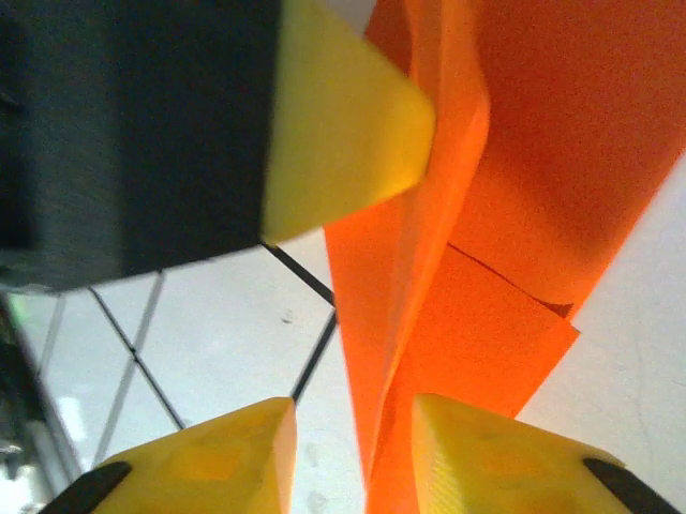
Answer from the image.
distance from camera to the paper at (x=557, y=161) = 9.9 cm.
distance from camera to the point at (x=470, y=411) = 7.9 cm.
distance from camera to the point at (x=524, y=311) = 10.3 cm.
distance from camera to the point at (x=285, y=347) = 15.4 cm.
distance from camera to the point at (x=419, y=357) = 12.0 cm.
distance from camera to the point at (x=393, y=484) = 12.5 cm.
